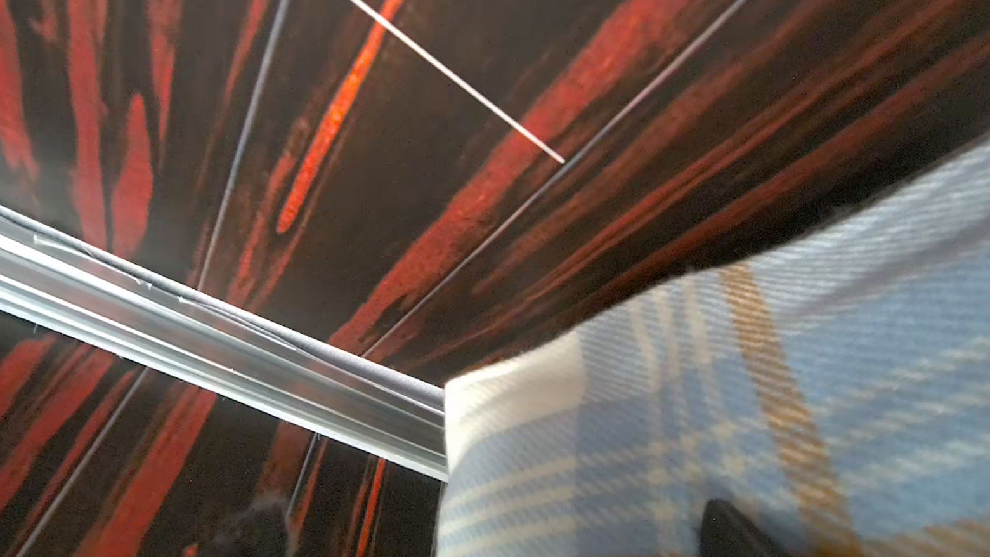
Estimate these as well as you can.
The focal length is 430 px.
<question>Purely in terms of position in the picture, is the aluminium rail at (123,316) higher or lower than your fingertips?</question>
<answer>Higher</answer>
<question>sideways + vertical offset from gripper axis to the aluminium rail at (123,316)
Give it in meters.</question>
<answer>Left: 0.206 meters; down: 0.043 meters</answer>
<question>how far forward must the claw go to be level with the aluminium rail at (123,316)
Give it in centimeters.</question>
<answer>Roughly 14.9 centimeters</answer>
